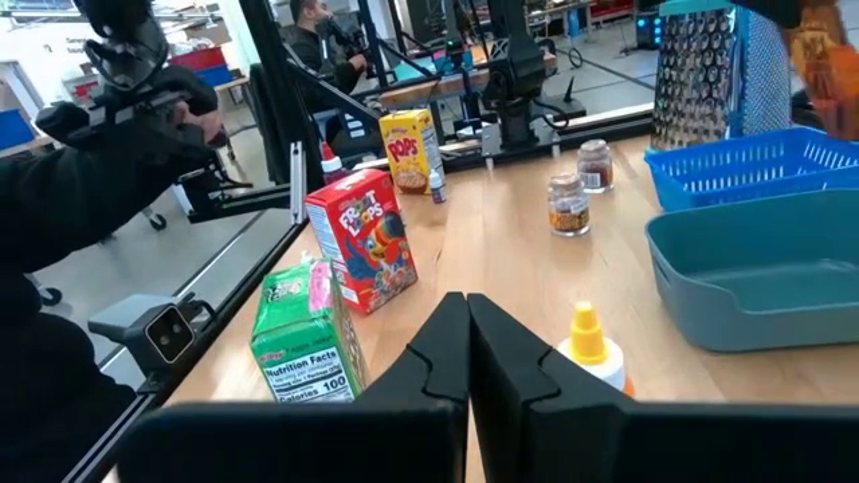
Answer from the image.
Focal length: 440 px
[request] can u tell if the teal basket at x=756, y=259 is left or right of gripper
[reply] Right.
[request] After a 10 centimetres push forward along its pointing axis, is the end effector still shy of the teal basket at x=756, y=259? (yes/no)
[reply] Yes.
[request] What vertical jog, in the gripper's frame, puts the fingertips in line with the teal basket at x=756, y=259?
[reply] Down 7.7 centimetres.
